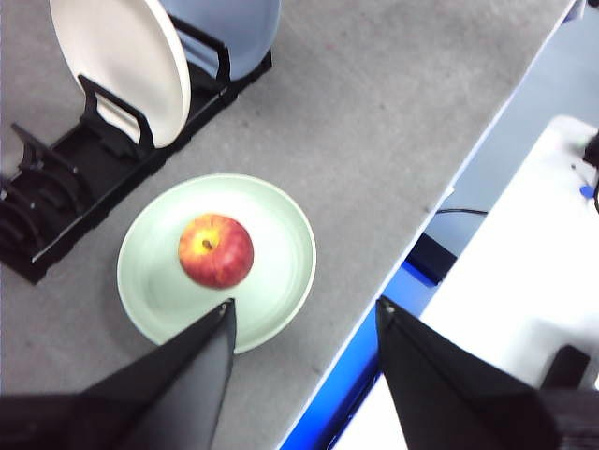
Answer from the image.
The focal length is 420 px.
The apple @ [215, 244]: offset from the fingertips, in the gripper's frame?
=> left by 0.085 meters; down by 0.082 meters; forward by 0.256 meters
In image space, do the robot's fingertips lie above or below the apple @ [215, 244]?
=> below
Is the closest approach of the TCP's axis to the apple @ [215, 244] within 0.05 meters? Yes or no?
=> no
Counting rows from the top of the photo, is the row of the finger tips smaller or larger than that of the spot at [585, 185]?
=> larger
